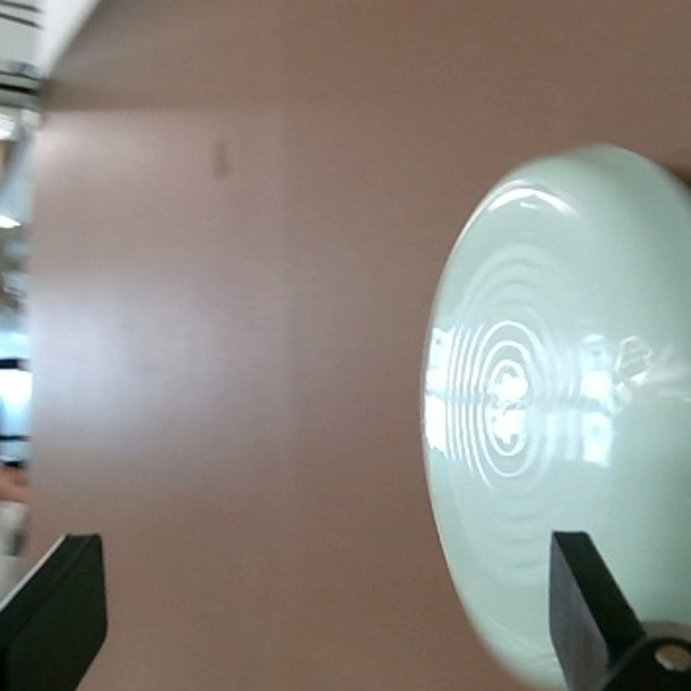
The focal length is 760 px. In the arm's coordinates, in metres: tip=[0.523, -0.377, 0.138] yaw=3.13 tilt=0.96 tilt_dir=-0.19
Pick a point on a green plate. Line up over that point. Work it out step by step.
Green plate: pixel (607, 409)
Going straight down, the gripper lands at: (623, 480)
Gap right in the picture: about -0.004 m
Gap up in the picture: about 0.021 m
Picture right, in the arm's axes = (cos(yaw), sin(yaw)) = (cos(3.13), sin(3.13)) = (-1.000, 0.012)
Picture up, in the arm's axes = (-sin(yaw), cos(yaw)) = (-0.012, -1.000)
Move = gap right * picture right + gap up * picture up = -0.004 * (-1.000, 0.012) + 0.021 * (-0.012, -1.000) = (0.004, -0.021) m
New position = tip + move = (0.523, -0.377) + (0.004, -0.021) = (0.527, -0.398) m
Distance to move = sqrt(0.004^2 + (-0.021)^2) = 0.021 m
Lined up before the move (within 0.02 m)? 0.021 >= 0.02, so no
